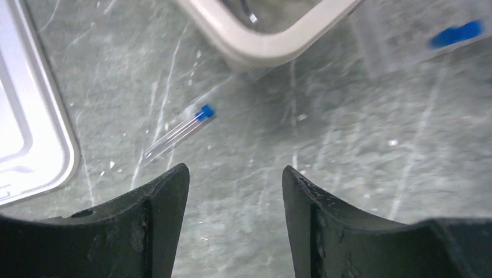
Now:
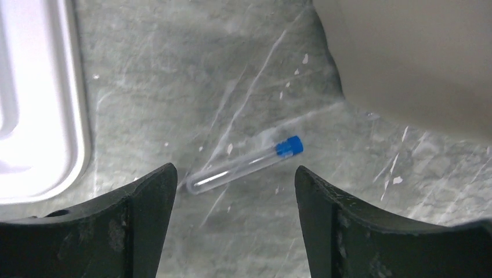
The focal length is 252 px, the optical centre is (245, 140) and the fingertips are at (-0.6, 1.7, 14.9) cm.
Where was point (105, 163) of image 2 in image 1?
[89, 156]
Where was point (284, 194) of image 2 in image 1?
[216, 148]
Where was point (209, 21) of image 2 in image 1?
[129, 51]
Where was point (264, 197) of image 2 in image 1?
[202, 154]
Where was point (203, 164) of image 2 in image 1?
[152, 140]
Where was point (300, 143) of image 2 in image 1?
[210, 108]
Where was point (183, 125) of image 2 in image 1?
[131, 119]
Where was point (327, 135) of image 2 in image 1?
[232, 99]
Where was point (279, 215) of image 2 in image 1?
[217, 165]
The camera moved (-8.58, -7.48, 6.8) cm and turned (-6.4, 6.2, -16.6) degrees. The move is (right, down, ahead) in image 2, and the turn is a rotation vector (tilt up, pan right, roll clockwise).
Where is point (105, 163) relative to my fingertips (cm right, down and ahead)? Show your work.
Same point in image 1: (89, 156)
Lens distortion: small
With the camera's turn undone = (89, 156) rotated by (6.4, -6.2, 16.6) degrees = (53, 75)
Parallax in y = 75 - 163 = -88 px
Pixels from centre = 75 - 140 = -65 px
Depth = (focal length × move down - pixels from centre × move ahead) / parallax = (252 × (-7.48) - (-65) × 6.8) / (-88) = (-1884.96 - (-442)) / (-88) = -1442.96 / (-88) = 16.4 cm
Right of the camera = (x - centre x) × depth / focal length = (105 - 245) × 16.4 / 252 = -9.1 cm
Down from the camera = (y - centre y) × depth / focal length = (163 - 140) × 16.4 / 252 = 1.5 cm
Offset = (right, down, depth) - fingertips = (-9.1, 1.5, 16.4) - (-0.6, 1.7, 14.9) = (-8.5, -0.2, 1.5) cm
Between the fingers? no
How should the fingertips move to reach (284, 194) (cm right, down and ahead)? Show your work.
Same point in image 1: (216, 148)
Lens distortion: small
With the camera's turn undone = (216, 148) rotated by (6.4, -6.2, 16.6) degrees = (191, 107)
Parallax in x = 191 - 284 = -93 px
Pixels from centre = 191 - 245 = -54 px
Depth = (focal length × move right - pixels from centre × move ahead) / parallax = (252 × (-8.58) - (-54) × 6.8) / (-93) = (-2162.16 - (-367.2)) / (-93) = -1794.96 / (-93) = 19.3 cm
Right of the camera = (x - centre x) × depth / focal length = (284 - 245) × 19.3 / 252 = 3.0 cm
Down from the camera = (y - centre y) × depth / focal length = (194 - 140) × 19.3 / 252 = 4.1 cm
Offset = (right, down, depth) - fingertips = (3.0, 4.1, 19.3) - (-0.6, 1.7, 14.9) = (3.6, 2.4, 4.4) cm
Between the fingers? no
